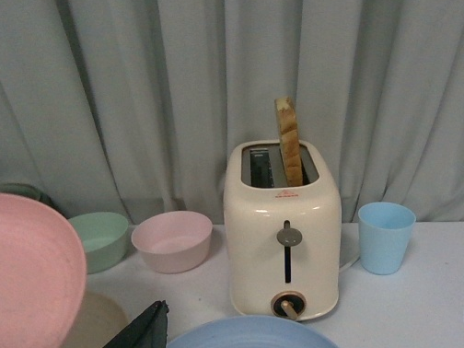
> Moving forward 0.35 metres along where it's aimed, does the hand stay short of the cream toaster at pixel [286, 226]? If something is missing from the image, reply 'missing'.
no
